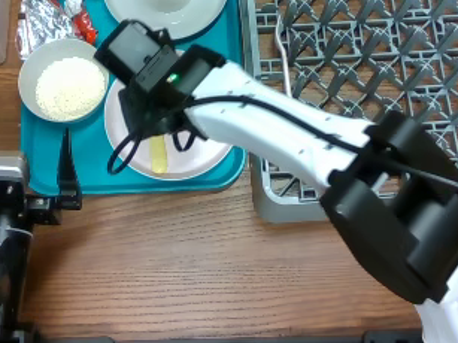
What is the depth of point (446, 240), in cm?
49.7
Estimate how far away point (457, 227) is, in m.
0.500
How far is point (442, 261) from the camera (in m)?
0.495
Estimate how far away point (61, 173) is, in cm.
70.4
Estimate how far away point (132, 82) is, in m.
0.708
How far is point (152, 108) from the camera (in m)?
0.653
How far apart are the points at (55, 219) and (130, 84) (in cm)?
16.4
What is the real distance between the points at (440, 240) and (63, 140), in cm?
40.8
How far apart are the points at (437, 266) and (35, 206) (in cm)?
39.1
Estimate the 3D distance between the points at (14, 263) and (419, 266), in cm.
39.2
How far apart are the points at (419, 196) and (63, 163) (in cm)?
36.9
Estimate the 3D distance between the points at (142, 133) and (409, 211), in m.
0.367
